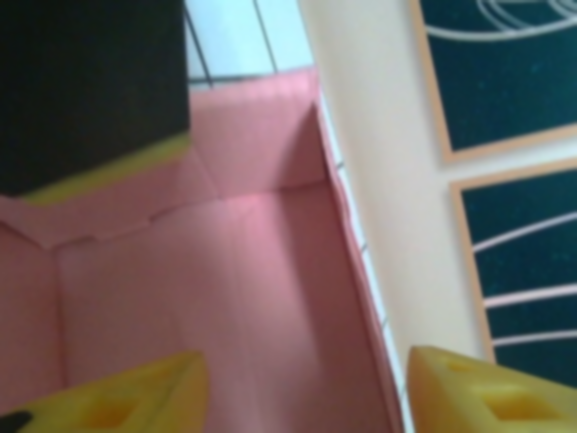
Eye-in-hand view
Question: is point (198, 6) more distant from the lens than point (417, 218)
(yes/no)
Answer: No.

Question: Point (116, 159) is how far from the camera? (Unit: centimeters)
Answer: ~7cm.

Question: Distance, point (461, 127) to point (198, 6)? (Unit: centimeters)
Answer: ~29cm.

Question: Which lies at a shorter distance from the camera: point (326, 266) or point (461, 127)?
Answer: Point (326, 266).

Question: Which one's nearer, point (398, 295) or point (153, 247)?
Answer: Point (153, 247).

